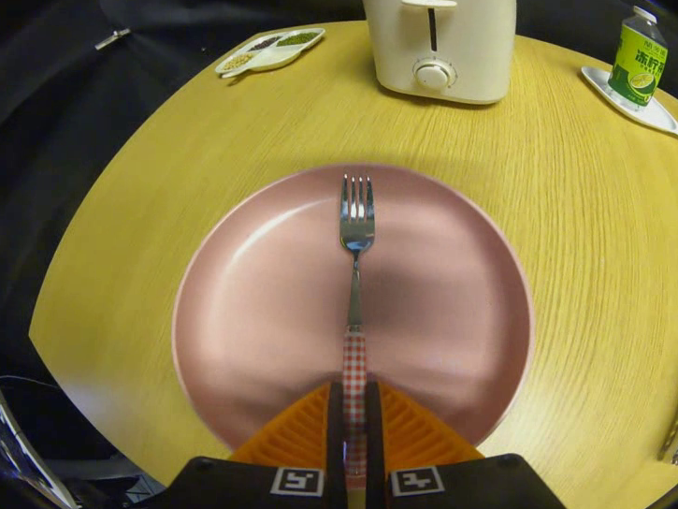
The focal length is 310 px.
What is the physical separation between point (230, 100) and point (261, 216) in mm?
269

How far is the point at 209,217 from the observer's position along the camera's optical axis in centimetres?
24.1

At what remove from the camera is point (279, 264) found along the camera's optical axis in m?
0.193

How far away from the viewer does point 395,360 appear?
0.151 m

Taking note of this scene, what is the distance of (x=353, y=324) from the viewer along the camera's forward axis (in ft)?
0.528

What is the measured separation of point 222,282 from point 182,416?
11.5 cm

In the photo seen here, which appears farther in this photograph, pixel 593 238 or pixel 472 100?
pixel 472 100

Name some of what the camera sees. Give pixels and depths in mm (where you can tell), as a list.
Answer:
- silver fork [356,229]: 186 mm
- green bottle [639,61]
- pink plate [257,295]: 185 mm
- divided dish [268,51]: 382 mm
- white toaster [439,37]
- red-checked handle [354,379]: 142 mm

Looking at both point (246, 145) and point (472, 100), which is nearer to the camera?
point (472, 100)

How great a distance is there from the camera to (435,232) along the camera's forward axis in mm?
181

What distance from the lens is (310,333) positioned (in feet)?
0.549

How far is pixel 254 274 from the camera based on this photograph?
192mm

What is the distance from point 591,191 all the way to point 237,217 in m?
0.267

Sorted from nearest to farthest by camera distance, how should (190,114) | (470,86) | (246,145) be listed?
(470,86) → (246,145) → (190,114)

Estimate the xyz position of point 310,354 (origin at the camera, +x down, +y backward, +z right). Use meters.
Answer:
(0.063, -0.162, -0.016)

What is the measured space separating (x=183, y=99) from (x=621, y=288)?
0.610 metres

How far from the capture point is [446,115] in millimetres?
242

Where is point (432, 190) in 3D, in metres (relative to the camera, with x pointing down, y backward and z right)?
(-0.046, -0.179, 0.057)
